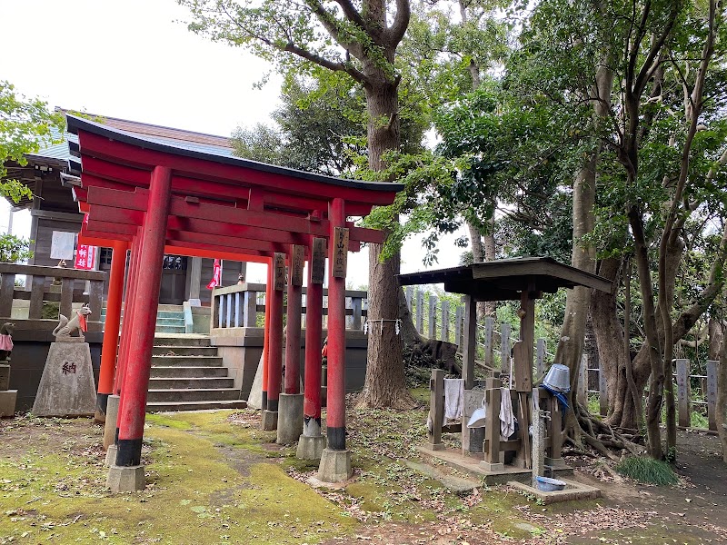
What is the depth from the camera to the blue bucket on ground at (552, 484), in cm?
617.2
